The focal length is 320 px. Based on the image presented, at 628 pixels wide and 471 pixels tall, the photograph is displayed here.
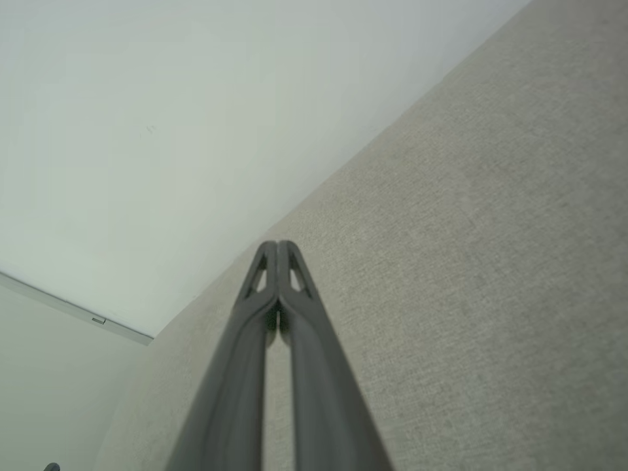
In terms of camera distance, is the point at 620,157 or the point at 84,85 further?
the point at 84,85

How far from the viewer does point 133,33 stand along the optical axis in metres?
0.479

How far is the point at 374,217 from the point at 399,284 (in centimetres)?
8.6

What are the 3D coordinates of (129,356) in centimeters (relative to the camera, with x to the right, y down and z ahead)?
(-58.4, 38.6, 94.9)

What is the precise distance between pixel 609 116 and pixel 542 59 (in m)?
0.103

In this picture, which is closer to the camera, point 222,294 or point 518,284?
point 518,284

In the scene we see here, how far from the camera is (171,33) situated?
482 millimetres

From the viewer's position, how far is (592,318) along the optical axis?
160 mm

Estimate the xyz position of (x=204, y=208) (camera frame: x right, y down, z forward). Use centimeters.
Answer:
(-24.3, -6.1, 68.7)

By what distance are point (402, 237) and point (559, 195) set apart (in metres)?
0.103

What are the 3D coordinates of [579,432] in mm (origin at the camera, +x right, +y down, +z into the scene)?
(112, 83, 143)

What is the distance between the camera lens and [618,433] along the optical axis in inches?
5.31

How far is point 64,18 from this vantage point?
459mm

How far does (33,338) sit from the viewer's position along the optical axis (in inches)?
31.14

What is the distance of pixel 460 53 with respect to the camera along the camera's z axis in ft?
1.703

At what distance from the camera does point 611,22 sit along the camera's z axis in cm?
24.6

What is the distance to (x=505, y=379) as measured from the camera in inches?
6.73

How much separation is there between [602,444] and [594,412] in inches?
0.48

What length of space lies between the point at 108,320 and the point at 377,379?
1032 mm

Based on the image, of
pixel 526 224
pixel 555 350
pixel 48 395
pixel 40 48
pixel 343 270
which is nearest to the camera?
pixel 555 350

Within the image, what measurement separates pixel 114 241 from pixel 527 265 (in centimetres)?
82.1

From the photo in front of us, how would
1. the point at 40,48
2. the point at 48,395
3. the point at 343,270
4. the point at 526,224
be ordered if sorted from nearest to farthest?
the point at 526,224
the point at 343,270
the point at 40,48
the point at 48,395

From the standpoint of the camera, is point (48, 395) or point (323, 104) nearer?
point (323, 104)
